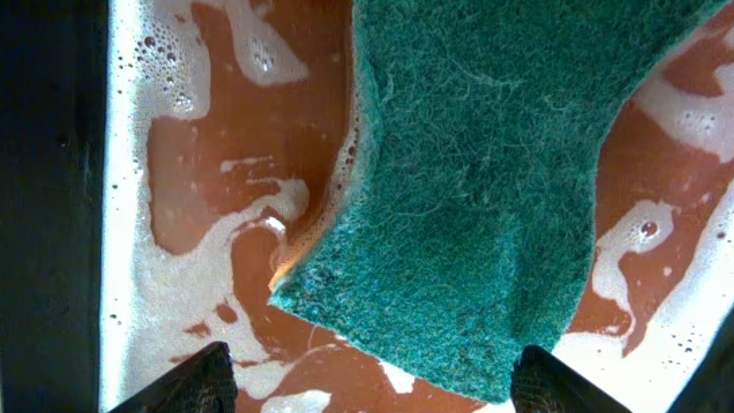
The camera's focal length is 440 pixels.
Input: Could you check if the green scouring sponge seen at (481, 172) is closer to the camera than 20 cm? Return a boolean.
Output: true
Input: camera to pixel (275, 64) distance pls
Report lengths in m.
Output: 0.107
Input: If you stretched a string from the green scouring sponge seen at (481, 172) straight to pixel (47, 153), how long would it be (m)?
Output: 0.100
